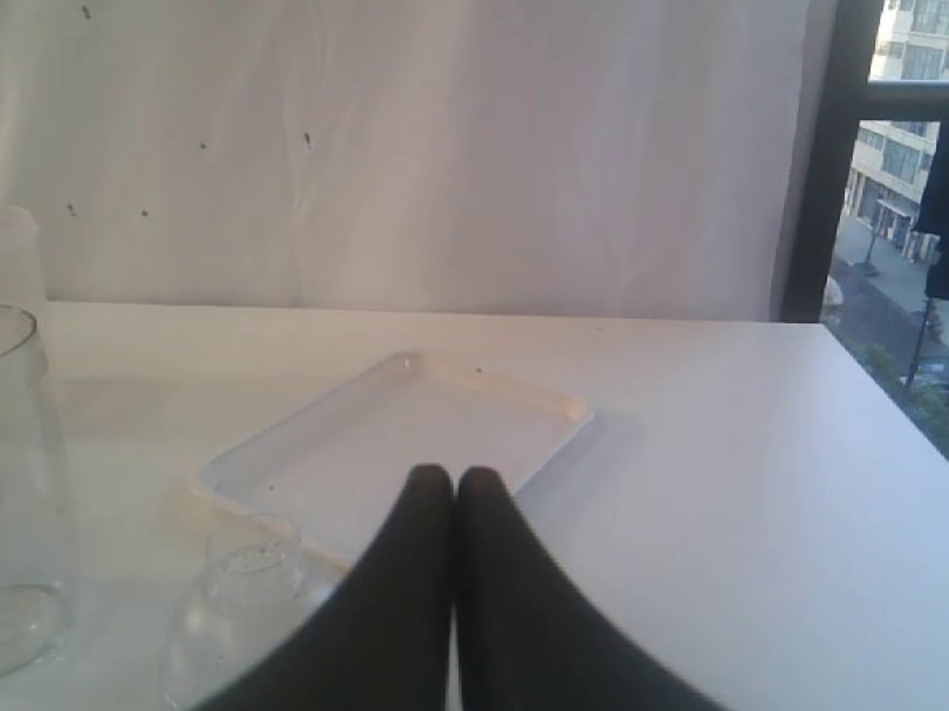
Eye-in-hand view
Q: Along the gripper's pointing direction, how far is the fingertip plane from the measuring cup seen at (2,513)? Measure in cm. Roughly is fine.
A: 19 cm.
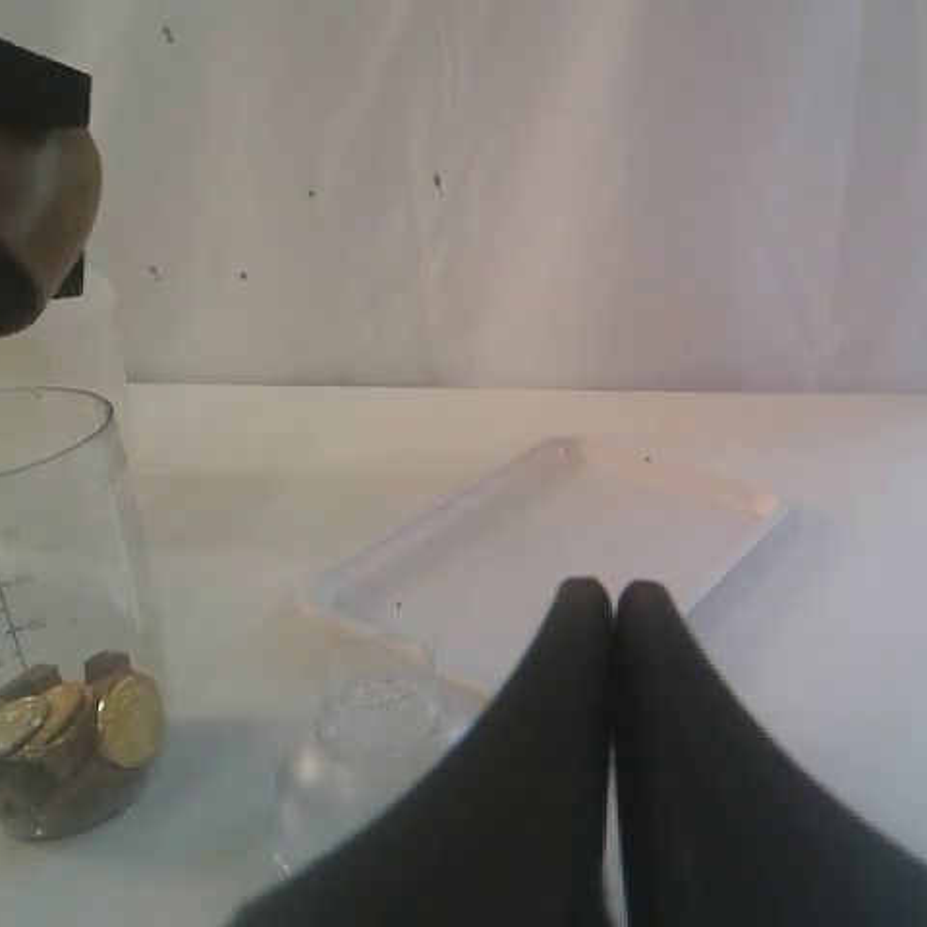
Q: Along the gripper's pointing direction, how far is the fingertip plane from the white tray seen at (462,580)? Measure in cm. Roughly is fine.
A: 35 cm.
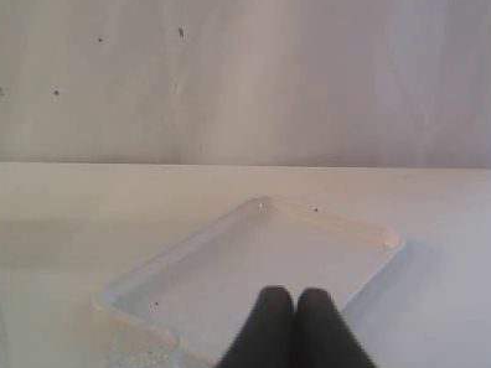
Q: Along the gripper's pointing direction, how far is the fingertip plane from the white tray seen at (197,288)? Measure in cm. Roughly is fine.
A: 35 cm.
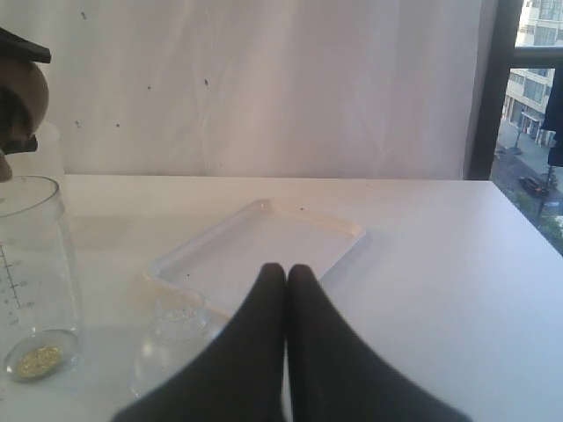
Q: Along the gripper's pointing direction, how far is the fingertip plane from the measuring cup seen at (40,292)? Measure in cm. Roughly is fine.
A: 19 cm.
